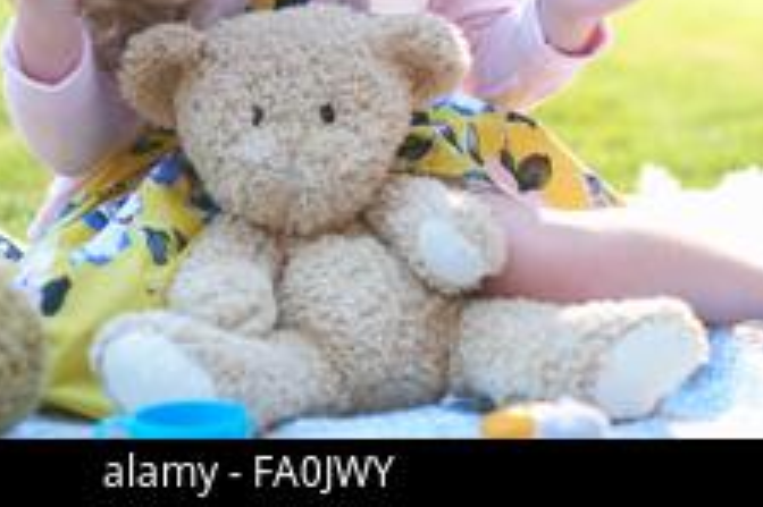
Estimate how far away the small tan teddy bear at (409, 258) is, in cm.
260.5
